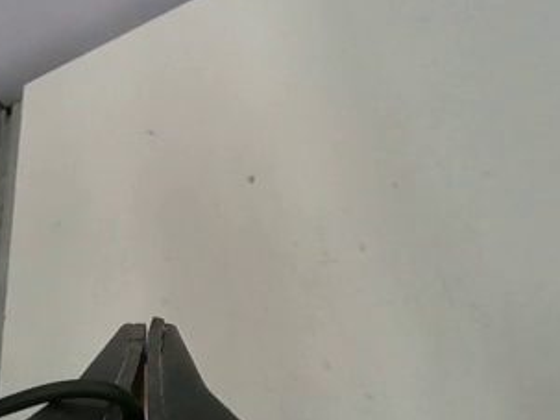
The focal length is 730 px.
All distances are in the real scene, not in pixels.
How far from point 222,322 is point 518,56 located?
252mm

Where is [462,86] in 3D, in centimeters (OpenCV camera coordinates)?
(11.5, -7.8, 48.9)

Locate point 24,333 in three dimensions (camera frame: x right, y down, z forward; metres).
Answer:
(-0.183, 0.089, 0.498)

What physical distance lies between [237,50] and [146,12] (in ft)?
0.503

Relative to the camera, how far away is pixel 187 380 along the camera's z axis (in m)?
0.107

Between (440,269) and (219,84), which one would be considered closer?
(440,269)

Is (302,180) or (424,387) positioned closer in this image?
(424,387)

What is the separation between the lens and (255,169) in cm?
51.3

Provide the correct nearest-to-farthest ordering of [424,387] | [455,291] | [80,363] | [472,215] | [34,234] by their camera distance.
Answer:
[424,387] < [455,291] < [472,215] < [80,363] < [34,234]

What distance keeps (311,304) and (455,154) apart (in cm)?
12.7

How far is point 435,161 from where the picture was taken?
460mm

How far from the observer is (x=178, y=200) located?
524 mm

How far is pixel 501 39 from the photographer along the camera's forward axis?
0.502 m

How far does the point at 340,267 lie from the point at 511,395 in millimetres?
122

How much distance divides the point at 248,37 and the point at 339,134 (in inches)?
6.05

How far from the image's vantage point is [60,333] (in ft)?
1.595

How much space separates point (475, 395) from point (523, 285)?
0.212 ft

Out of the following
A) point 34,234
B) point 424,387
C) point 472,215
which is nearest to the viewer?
point 424,387

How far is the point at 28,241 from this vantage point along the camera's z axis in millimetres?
560

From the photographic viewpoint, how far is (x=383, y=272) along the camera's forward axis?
0.424 meters

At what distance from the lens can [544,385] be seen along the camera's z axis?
35.4 centimetres

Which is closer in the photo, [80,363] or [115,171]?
[80,363]

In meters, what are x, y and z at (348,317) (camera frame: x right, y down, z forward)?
(0.037, 0.061, 0.414)
